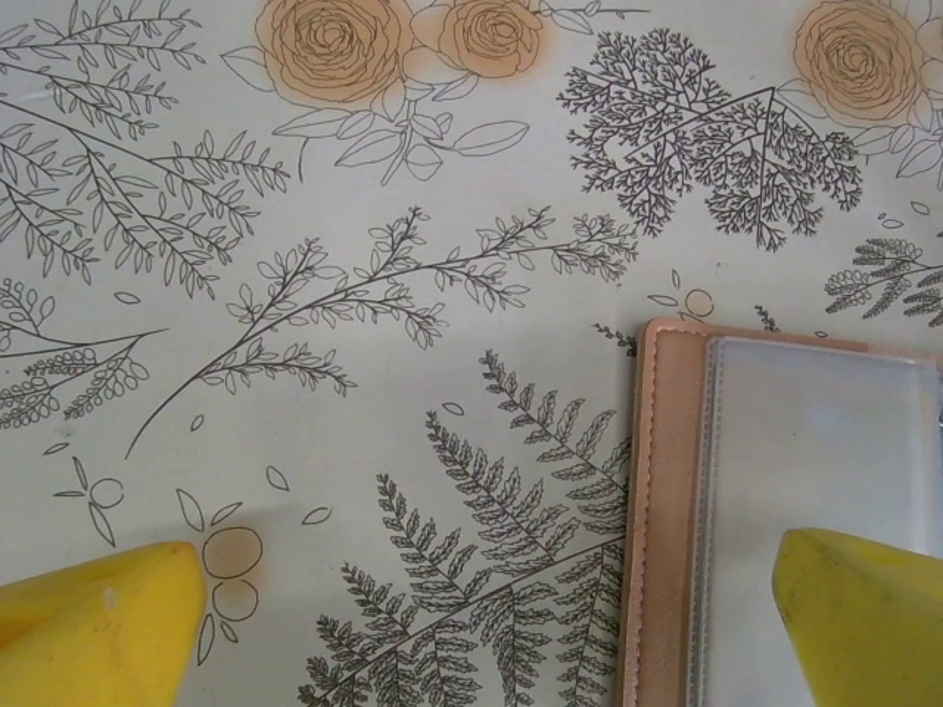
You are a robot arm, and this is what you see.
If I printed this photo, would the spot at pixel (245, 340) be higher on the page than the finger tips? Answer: Yes.
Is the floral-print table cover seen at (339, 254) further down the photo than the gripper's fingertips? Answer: No.
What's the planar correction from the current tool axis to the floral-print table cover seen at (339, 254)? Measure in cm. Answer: About 3.5 cm to the left and 3.3 cm up.
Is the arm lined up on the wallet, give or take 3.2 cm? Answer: no
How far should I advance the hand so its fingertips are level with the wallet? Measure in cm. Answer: Estimated 5.0 cm.
